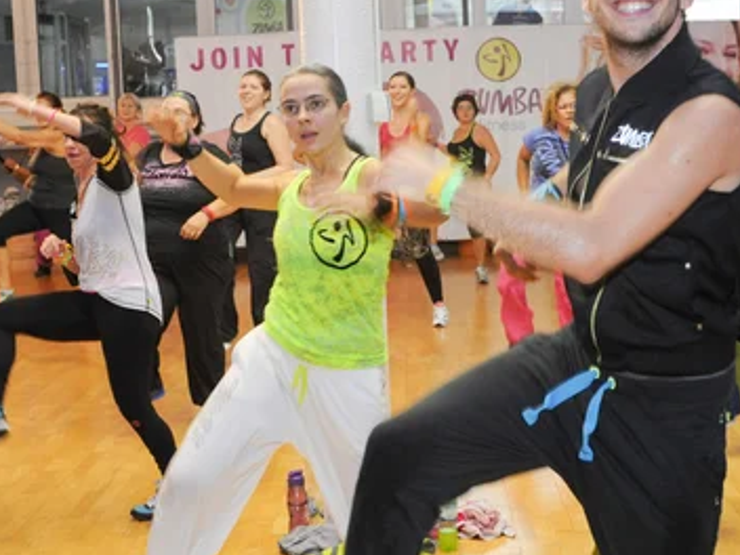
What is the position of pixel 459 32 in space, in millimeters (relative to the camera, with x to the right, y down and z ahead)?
(959, -2631, 13846)

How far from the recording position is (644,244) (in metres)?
2.33

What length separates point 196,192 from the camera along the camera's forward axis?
6542mm

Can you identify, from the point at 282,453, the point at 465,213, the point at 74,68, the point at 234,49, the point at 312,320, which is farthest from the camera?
the point at 74,68

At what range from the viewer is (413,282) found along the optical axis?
12503mm

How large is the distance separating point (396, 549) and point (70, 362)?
261 inches

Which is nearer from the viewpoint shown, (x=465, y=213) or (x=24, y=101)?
(x=465, y=213)

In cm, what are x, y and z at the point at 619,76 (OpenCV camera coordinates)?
(50, -41, 258)

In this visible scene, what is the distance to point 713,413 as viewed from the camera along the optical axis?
2516 mm

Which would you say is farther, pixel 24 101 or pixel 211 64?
pixel 211 64

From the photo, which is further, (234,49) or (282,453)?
(234,49)

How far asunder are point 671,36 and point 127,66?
1574 cm

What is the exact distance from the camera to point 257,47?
45.3 ft

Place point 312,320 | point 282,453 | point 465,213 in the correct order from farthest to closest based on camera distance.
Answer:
point 282,453 > point 312,320 > point 465,213

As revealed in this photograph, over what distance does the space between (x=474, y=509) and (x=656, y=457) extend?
265 centimetres

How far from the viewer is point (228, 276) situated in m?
6.73

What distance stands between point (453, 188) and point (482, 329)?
7271 millimetres

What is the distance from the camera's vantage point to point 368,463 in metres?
2.62

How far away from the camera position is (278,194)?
13.4ft

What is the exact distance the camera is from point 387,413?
11.7ft

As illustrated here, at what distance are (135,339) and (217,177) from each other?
4.17 ft

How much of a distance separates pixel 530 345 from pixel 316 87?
135 cm

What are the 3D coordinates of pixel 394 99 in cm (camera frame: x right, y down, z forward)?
(19, -139, 1010)
